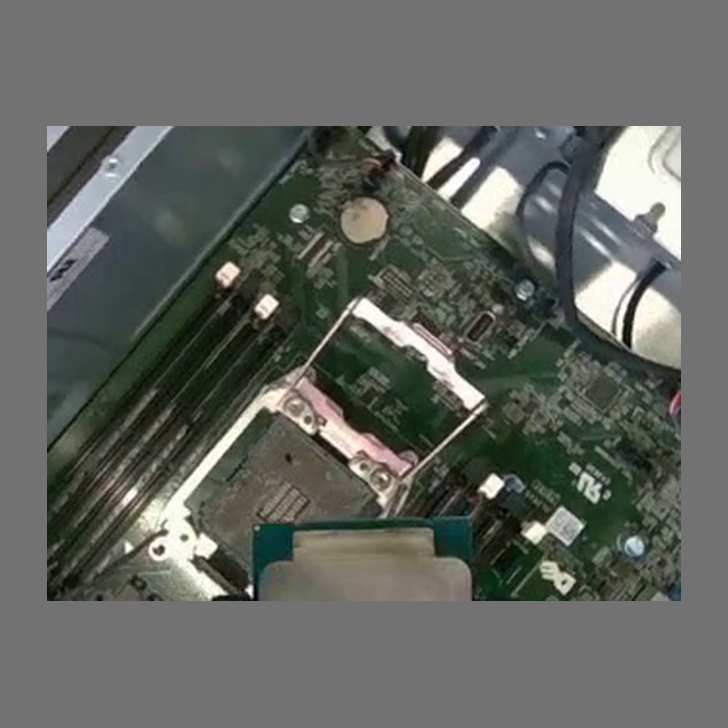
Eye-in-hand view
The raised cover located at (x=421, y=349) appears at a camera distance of 320 mm.
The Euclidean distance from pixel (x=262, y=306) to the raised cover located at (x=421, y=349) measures 68 mm.
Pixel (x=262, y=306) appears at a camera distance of 305 mm.
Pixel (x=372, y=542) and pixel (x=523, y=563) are 177 mm apart.
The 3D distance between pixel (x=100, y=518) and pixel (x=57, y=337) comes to 105 mm.
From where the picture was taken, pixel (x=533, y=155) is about 343 mm away.
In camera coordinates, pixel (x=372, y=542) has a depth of 161 mm.
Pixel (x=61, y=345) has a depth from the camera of 250 mm.
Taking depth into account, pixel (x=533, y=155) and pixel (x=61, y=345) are 217 mm apart.
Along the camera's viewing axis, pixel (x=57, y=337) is 240 mm out.
